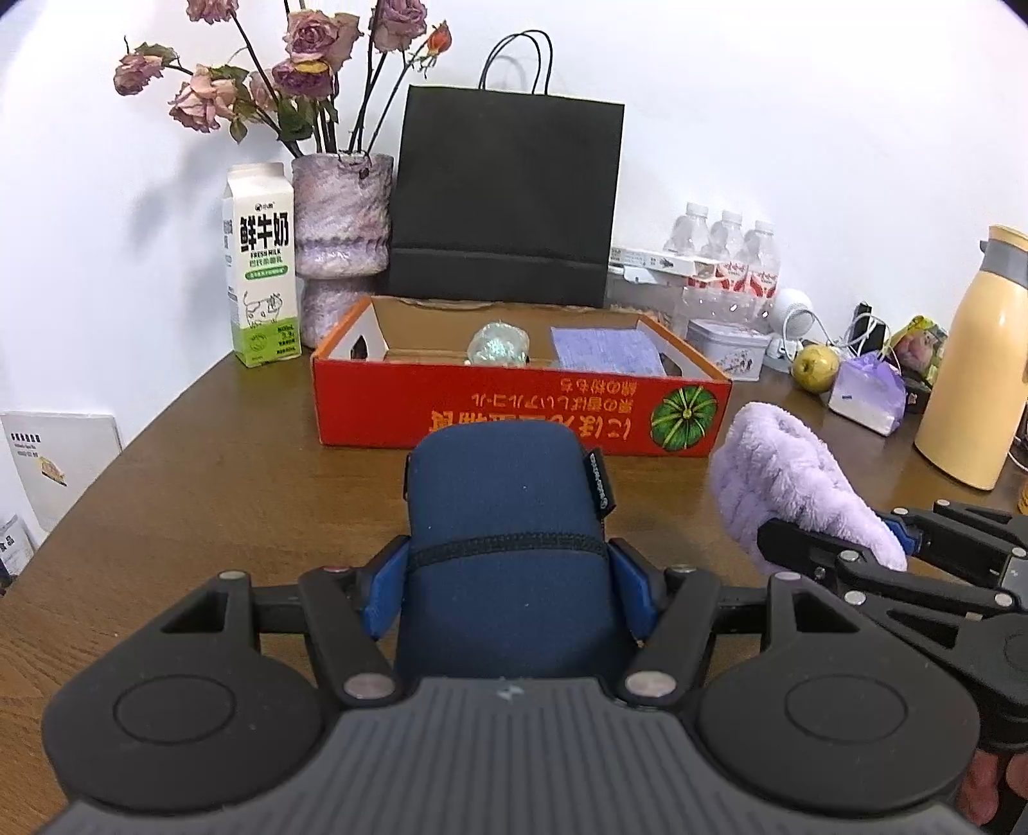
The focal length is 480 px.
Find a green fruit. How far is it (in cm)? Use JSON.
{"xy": [683, 419], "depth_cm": 36.8}
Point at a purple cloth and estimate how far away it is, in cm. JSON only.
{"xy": [772, 467], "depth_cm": 16.8}
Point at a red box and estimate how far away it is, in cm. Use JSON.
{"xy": [394, 381], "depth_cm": 33.0}
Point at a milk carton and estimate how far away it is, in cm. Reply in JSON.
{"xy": [258, 195], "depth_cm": 41.9}
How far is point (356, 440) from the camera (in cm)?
35.0
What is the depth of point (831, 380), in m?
0.551
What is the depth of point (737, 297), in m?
0.636
